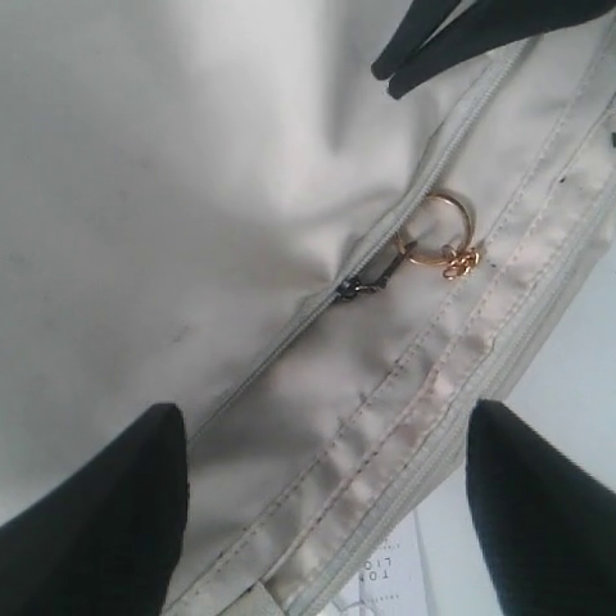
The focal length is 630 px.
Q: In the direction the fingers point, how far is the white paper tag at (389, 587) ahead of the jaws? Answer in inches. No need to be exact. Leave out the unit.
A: 5
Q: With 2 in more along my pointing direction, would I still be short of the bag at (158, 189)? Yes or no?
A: Yes.
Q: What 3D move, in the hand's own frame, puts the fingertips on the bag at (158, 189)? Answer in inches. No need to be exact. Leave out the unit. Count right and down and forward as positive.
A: (-2, -1, 4)
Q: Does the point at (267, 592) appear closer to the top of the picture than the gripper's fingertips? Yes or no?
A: No.
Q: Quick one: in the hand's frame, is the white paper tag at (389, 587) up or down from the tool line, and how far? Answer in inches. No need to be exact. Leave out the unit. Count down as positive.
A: 7
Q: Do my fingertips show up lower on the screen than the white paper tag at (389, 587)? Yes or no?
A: No.
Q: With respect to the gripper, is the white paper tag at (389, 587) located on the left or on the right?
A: right
